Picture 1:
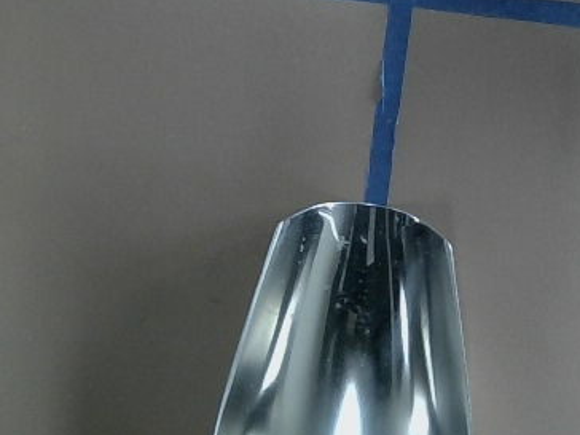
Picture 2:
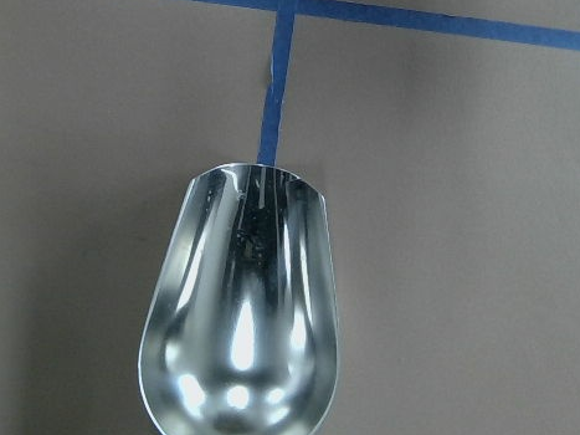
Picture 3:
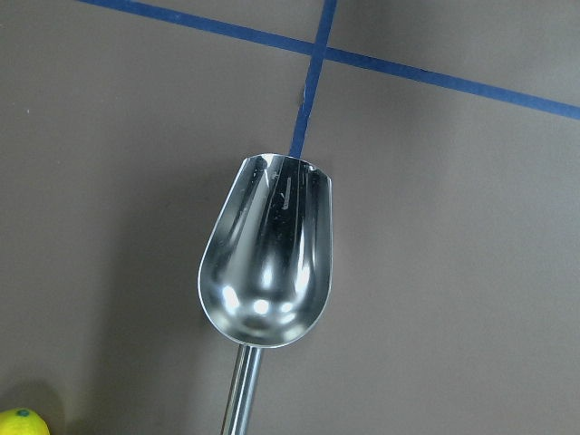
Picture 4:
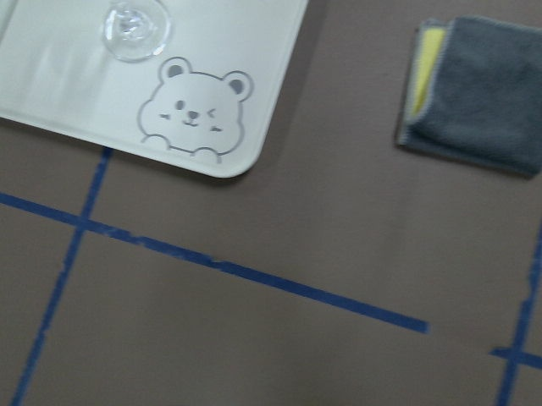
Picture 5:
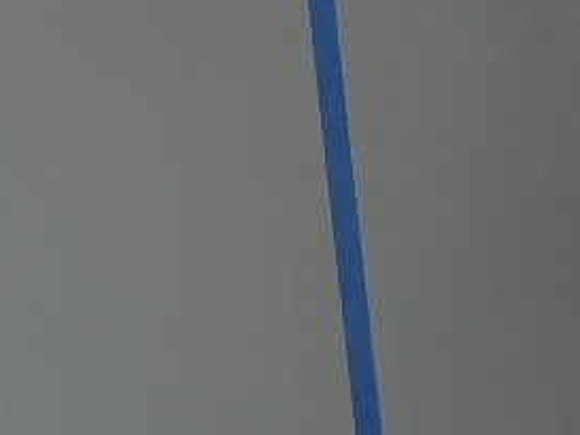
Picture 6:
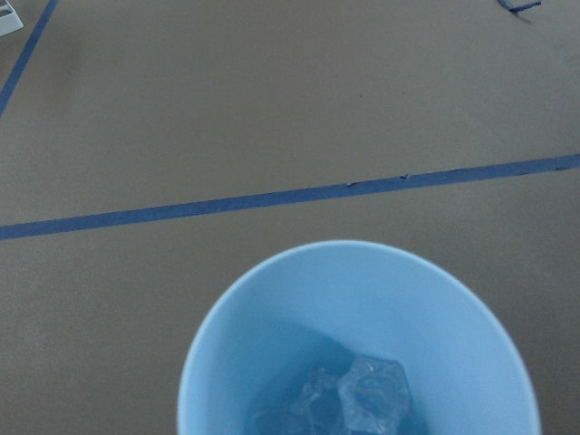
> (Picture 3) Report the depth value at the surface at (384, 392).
The distance between the lens and the surface at (384, 392) is 35.2 centimeters.
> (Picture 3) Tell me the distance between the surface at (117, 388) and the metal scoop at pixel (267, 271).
The segment joining the surface at (117, 388) and the metal scoop at pixel (267, 271) has a length of 16.7 centimeters.
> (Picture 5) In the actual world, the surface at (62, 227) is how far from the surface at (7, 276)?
Between the surface at (62, 227) and the surface at (7, 276), the distance is 2.8 centimeters.
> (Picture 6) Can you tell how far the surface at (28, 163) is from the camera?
Seen from the camera, the surface at (28, 163) lies at a depth of 26.8 centimeters.
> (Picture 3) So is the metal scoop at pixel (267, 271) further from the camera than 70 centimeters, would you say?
No
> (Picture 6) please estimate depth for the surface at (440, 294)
From where the picture was taken, the surface at (440, 294) is about 12.6 centimeters away.
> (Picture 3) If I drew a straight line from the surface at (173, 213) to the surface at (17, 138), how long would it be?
distance from the surface at (173, 213) to the surface at (17, 138) is roughly 14.2 centimeters
